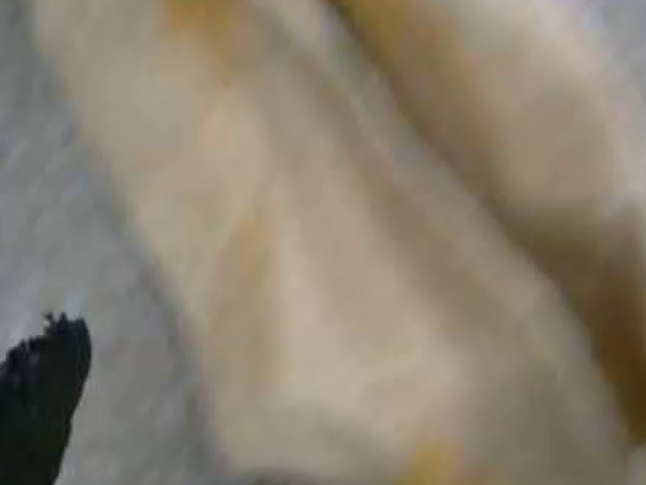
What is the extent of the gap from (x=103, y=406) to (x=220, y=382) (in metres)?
0.028

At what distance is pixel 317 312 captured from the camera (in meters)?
0.159

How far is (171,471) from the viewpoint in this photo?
0.166 m

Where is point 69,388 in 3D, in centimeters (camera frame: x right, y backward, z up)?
(-4.1, -11.4, -1.8)

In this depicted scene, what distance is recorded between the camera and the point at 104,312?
0.576 ft

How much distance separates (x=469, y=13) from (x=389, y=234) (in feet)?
0.120

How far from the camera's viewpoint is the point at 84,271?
0.583 feet

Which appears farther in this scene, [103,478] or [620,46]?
[620,46]

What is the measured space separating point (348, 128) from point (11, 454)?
0.294ft

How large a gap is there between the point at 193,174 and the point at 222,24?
0.089ft

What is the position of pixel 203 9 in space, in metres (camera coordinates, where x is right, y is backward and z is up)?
(-0.028, -0.175, 0.041)

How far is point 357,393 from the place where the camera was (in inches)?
6.13

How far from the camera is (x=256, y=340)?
16.3cm

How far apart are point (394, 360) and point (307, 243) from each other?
2.7cm

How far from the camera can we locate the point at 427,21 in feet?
0.489

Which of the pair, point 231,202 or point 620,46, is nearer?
point 231,202

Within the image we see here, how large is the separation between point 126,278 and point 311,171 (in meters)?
0.053

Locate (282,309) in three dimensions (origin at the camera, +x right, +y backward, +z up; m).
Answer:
(-0.009, -0.161, -0.012)

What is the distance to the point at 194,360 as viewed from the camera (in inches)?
6.93

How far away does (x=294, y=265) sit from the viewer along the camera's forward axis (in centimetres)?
16.1
